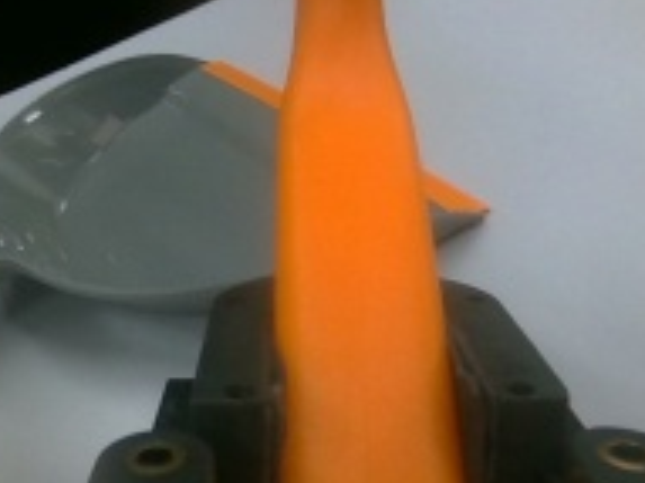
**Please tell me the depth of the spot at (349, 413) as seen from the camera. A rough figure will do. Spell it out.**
Eight centimetres.

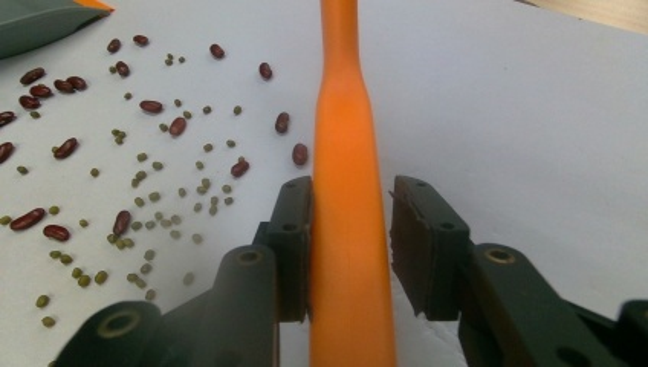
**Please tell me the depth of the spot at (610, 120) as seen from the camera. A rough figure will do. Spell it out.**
Twenty centimetres.

